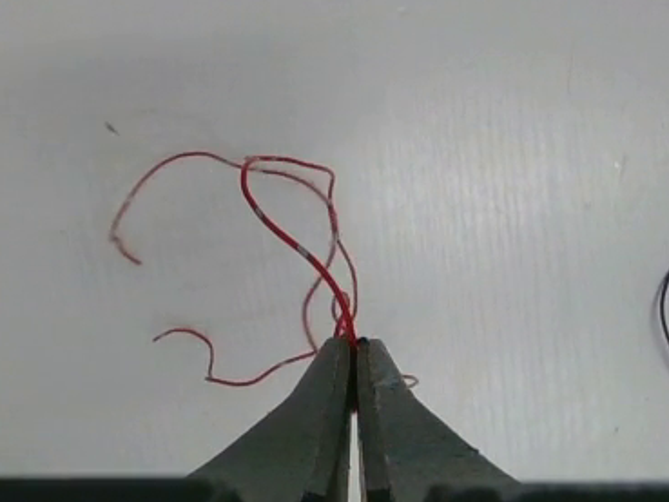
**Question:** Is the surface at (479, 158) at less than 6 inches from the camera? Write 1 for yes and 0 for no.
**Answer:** 0

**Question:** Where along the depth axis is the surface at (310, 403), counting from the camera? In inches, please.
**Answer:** 4.1 inches

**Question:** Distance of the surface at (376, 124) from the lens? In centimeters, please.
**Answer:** 31.0 centimeters

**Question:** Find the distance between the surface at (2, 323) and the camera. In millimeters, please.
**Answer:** 319 millimeters

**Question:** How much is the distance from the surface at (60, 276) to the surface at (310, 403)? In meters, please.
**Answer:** 0.242 meters

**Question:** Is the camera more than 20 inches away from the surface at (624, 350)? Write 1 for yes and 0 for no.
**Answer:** 0

